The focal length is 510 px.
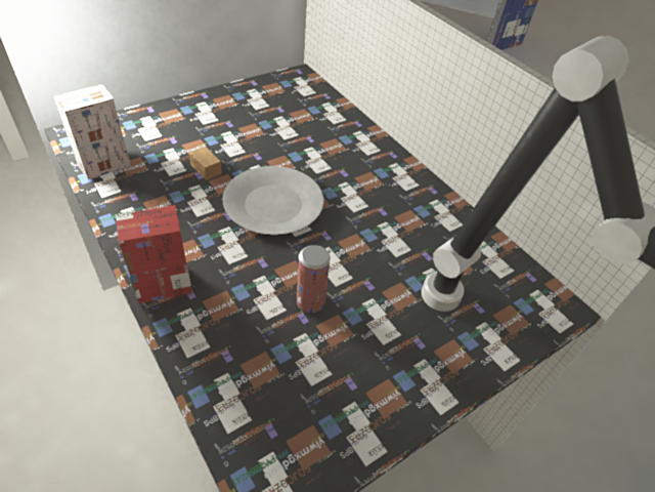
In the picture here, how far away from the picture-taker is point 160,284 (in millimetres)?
901

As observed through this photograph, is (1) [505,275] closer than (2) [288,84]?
Yes

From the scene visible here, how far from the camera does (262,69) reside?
4.983 ft

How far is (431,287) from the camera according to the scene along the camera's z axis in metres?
0.957

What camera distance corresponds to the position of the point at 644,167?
812mm

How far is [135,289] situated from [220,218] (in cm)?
25.9

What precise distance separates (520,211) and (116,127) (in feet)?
2.880

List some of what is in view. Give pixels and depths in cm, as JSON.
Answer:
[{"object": "box", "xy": [93, 130], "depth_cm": 106.4}, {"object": "block", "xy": [205, 163], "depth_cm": 114.4}, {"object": "plate", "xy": [272, 200], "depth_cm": 112.9}]

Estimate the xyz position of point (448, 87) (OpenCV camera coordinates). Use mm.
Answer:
(264, -344, 1103)

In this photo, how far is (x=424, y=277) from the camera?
3.342 ft

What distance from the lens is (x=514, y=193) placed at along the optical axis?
731 millimetres

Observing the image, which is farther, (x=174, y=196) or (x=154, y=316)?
(x=174, y=196)

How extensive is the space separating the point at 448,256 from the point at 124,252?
0.539 metres

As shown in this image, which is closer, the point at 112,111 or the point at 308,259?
the point at 308,259

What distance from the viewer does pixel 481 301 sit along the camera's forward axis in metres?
0.988

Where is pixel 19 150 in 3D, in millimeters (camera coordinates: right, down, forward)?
(-1296, -403, 2137)

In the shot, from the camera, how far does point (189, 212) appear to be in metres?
1.088

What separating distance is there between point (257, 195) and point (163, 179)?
0.720ft
